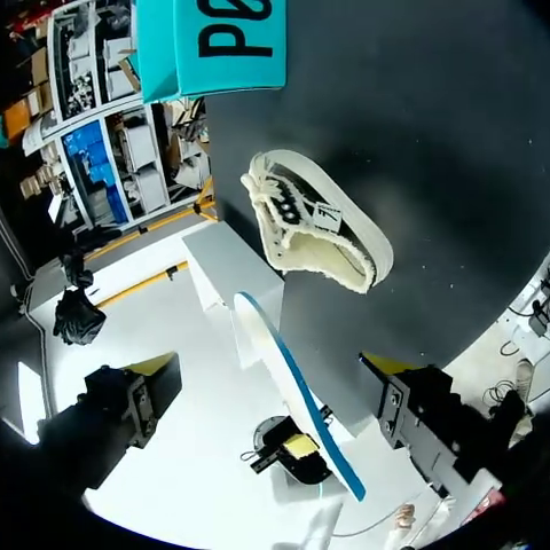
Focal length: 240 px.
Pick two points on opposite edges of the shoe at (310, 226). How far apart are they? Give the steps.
Actual size ≈ 13.6 cm
Edges: (271, 264), (344, 194)
Apparent size = √((344 - 271)² + (264 - 194)²) = 101 px
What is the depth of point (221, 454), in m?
1.19
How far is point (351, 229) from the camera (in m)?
0.27
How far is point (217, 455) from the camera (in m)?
1.18
